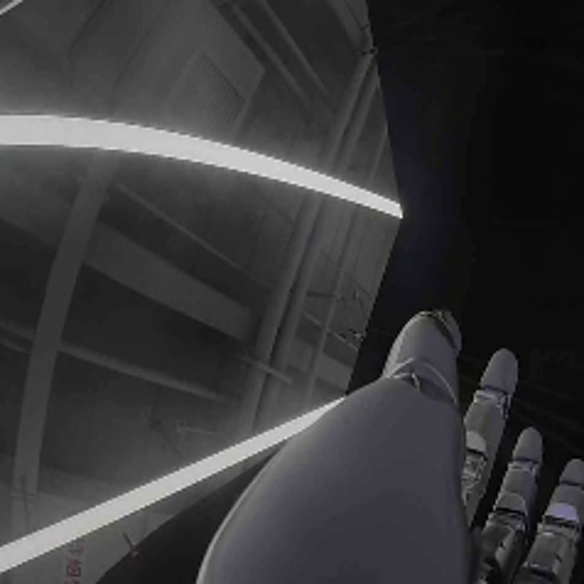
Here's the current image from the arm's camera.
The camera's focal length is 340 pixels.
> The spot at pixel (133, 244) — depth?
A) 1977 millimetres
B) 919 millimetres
A
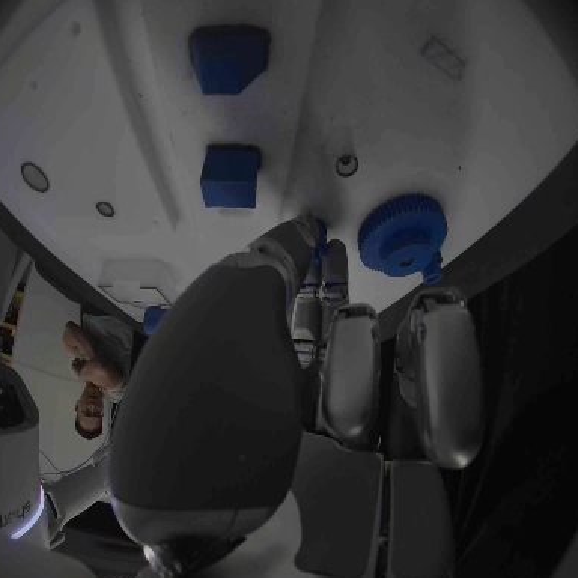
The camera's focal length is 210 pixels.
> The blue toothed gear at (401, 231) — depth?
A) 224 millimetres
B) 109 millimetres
B
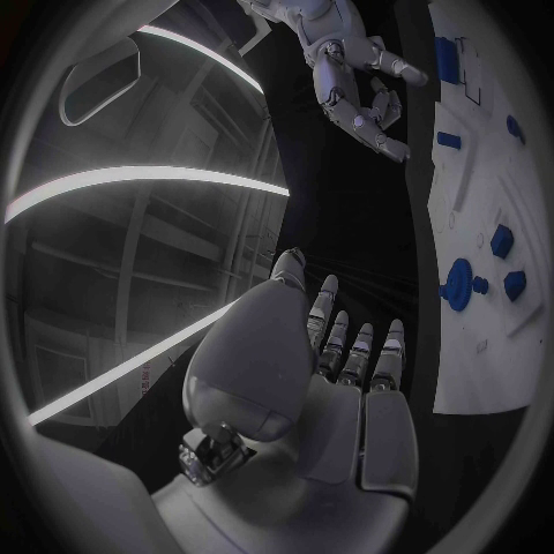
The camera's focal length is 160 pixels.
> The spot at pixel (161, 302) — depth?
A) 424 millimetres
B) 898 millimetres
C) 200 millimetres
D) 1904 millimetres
D
